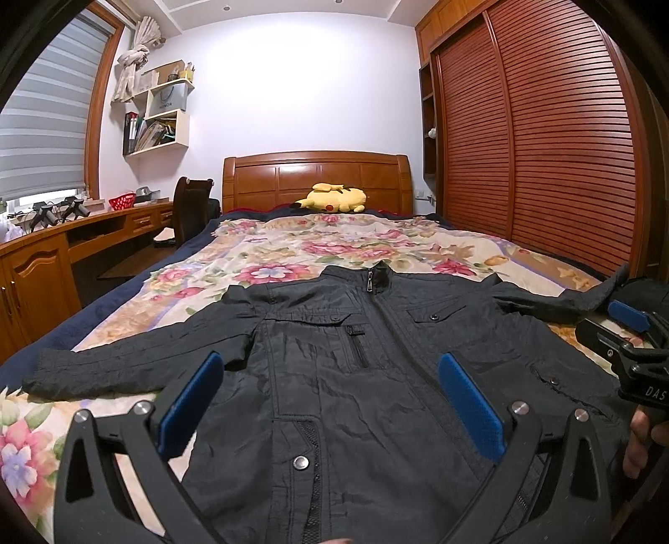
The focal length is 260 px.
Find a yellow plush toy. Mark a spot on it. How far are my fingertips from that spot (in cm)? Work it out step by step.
Where the fingertips would meet: pixel (332, 345), depth ≈ 13.1 cm
Yellow plush toy: pixel (334, 198), depth ≈ 166.3 cm
Ahead = object depth - fingertip depth = 166.3 - 13.1 = 153.2 cm
Right of the fingertips ≈ 1.3 cm
Down from the fingertips ≈ -56.2 cm
Straight-line distance = √(ahead² + right² + down²) = √(153.2² + 1.3² + (-56.2)²) = 163.2 cm
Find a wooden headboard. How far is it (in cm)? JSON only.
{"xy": [317, 176], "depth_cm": 182.5}
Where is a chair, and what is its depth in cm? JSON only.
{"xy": [190, 209], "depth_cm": 121.1}
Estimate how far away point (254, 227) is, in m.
1.449
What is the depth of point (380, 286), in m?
0.560
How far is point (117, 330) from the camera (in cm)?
37.1
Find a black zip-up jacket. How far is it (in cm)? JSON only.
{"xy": [346, 359], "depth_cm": 33.1}
